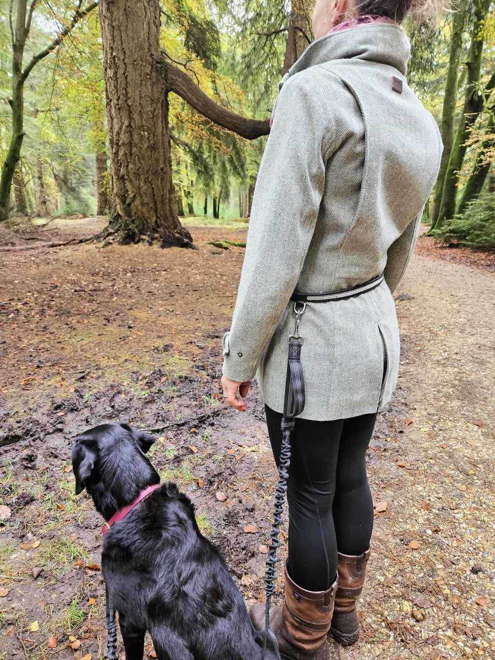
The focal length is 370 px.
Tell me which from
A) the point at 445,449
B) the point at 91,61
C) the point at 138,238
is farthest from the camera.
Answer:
the point at 91,61

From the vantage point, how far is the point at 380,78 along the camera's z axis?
102 centimetres

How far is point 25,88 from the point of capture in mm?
17547

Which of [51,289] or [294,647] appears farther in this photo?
[51,289]

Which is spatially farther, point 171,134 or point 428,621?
point 171,134

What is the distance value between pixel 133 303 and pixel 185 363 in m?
2.06

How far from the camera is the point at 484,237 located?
11.2m

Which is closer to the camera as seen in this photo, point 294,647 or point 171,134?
point 294,647

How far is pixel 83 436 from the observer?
1.72m

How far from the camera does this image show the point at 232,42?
33.1 ft

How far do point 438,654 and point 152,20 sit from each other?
9.70 m

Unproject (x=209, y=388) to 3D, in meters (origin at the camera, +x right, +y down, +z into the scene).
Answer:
(-0.38, 0.58, 3.66)

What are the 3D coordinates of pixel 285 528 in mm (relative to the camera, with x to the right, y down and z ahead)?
(239, 1242, 2283)

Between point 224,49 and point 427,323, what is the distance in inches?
472

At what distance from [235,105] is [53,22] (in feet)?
16.9

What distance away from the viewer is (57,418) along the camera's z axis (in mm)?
2992

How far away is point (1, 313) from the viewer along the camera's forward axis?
471 cm

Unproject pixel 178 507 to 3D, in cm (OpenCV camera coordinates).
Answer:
(-30, 77, 158)

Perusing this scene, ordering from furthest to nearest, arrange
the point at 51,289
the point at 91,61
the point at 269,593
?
the point at 91,61 > the point at 51,289 > the point at 269,593

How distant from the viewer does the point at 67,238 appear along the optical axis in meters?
9.97

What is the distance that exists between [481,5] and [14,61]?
13487 millimetres

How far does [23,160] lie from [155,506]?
1574cm

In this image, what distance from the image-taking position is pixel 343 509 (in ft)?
4.70
